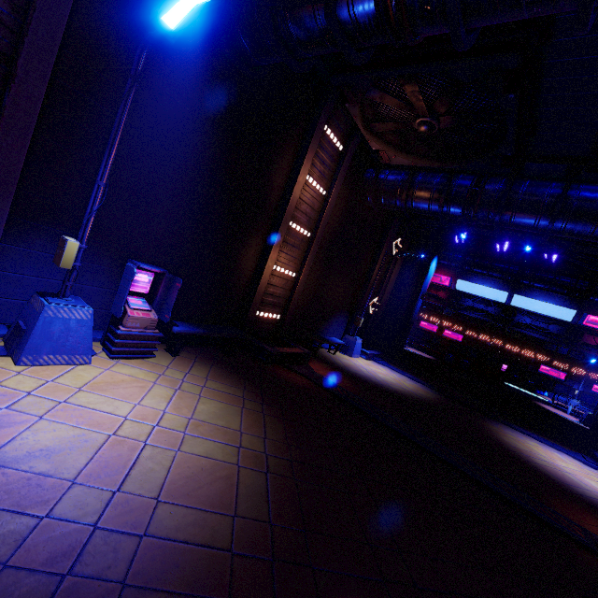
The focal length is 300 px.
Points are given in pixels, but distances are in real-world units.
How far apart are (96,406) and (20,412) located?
2.81 feet

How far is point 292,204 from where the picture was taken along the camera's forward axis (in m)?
10.0

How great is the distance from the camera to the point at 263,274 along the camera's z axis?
10039mm

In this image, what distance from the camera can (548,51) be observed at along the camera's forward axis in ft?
21.1

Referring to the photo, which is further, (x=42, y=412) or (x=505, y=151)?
(x=505, y=151)

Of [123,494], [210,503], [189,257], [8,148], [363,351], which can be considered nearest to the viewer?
[123,494]

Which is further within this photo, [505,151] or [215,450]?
[505,151]

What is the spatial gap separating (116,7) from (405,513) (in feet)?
32.8

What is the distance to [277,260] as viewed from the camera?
419 inches

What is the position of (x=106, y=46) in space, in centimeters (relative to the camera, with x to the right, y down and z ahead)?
(-352, -463, 548)

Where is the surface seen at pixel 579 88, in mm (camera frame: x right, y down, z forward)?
(6562, -4925, 6988)

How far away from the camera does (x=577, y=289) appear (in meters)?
25.5

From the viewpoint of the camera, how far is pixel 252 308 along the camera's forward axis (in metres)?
10.2

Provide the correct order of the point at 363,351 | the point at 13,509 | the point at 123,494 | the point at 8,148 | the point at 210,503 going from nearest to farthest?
the point at 13,509
the point at 123,494
the point at 210,503
the point at 8,148
the point at 363,351

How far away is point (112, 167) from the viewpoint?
6.15 meters

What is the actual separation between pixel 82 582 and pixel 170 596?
27.3 inches

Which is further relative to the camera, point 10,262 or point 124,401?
point 10,262

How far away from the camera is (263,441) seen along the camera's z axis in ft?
17.0

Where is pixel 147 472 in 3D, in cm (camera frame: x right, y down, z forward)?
(-185, 211, 363)

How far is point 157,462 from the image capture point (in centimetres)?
385

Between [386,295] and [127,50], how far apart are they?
16.9 metres

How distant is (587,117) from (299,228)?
27.3 feet

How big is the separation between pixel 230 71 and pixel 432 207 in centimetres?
874
